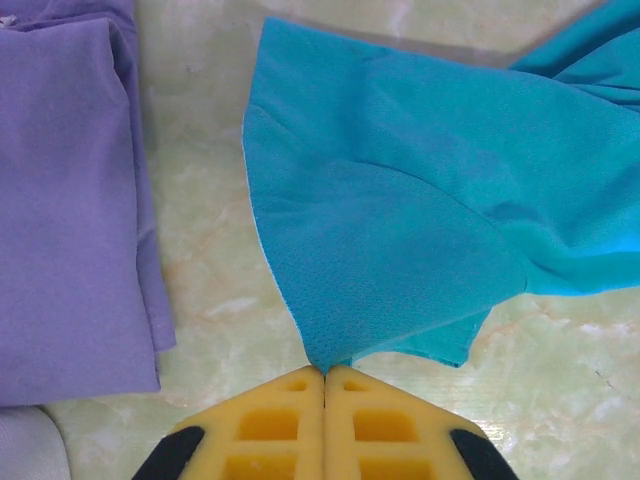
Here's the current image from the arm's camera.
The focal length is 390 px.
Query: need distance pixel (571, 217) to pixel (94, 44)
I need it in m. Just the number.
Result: 0.251
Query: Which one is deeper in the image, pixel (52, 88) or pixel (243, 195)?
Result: pixel (243, 195)
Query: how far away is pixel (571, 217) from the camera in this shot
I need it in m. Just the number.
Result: 0.208
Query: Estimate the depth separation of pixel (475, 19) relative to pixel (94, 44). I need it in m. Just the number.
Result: 0.070
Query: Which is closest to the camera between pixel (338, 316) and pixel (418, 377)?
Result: pixel (338, 316)
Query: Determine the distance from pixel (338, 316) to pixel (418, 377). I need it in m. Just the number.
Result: 0.147
